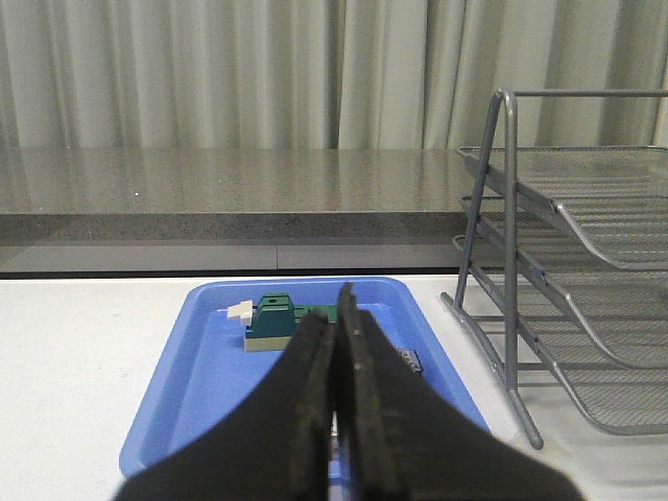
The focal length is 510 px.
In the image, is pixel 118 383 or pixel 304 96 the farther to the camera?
pixel 304 96

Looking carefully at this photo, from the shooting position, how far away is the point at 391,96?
1.336 meters

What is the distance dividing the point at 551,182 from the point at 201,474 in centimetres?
63.0

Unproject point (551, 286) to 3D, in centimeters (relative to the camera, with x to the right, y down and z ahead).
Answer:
(16.4, 4.5, 39.0)

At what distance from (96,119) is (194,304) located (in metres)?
0.905

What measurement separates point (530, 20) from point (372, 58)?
0.419 m

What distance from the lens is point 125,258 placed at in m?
0.730

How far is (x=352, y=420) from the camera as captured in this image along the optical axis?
87mm

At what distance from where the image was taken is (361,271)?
75.3 centimetres

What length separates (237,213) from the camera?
0.715m

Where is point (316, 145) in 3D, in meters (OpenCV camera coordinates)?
(-0.049, -0.219, 1.368)

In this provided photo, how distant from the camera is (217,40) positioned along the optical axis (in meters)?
1.282

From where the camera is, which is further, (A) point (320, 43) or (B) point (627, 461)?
(A) point (320, 43)

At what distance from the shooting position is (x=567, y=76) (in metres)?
1.411

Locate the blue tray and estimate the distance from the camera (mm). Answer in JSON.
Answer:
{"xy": [198, 376], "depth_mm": 492}

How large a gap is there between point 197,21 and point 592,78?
3.383 feet

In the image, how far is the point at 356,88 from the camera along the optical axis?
1344mm

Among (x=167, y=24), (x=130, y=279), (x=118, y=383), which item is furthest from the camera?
(x=167, y=24)
